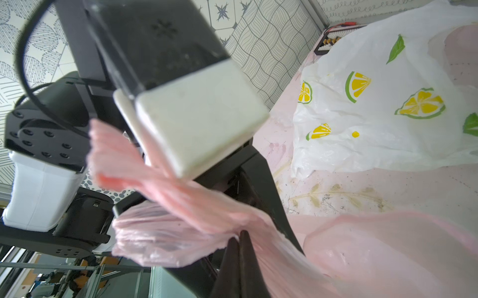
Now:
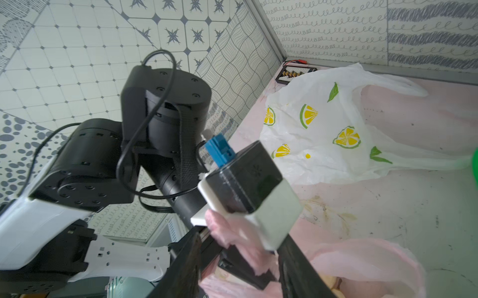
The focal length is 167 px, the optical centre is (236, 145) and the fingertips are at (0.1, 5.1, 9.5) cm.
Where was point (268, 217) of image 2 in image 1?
[175, 112]
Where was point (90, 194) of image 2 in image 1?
[55, 144]
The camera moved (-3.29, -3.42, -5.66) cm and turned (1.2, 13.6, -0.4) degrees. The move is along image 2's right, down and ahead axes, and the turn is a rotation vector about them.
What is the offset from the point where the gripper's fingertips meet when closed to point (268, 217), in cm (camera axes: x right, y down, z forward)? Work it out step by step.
Same point in image 1: (175, 112)
Lens distortion: small
Without the rotation = (175, 112) rotated by (-1.2, -13.6, 0.4) degrees = (125, 111)
Disparity in x = 125 - 268 = -143 px
Pixels from centre = 125 - 236 = -111 px
Depth = (focal length * move right - pixels from centre * move ahead) / disparity = (167 * (-3.29) - (-111) * (-5.66)) / (-143) = (-549.43 - 628.26) / (-143) = -1177.69 / (-143) = 8.2 cm
Right of the camera ≈ 1.5 cm
Down from the camera ≈ 3.3 cm
From the fingertips = (right, down, depth) - fingertips = (1.5, 3.3, 8.2) - (0.1, 5.1, 9.5) = (1.4, -1.8, -1.3) cm
Between the fingers? no
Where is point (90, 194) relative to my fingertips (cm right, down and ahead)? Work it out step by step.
Same point in image 1: (55, 144)
Lens distortion: small
Without the rotation = (55, 144) rotated by (-1.2, -13.6, 0.4) degrees = (-64, 146)
Disparity in x = -64 - 90 = -154 px
Pixels from centre = -64 - 236 = -300 px
Depth = (focal length * move right - pixels from centre * move ahead) / disparity = (167 * (-3.29) - (-300) * (-5.66)) / (-154) = (-549.43 - 1698) / (-154) = -2247.43 / (-154) = 14.6 cm
Right of the camera ≈ -12.7 cm
Down from the camera ≈ 4.0 cm
From the fingertips = (right, down, depth) - fingertips = (-12.7, 4.0, 14.6) - (0.1, 5.1, 9.5) = (-12.8, -1.1, 5.1) cm
Between the fingers? no
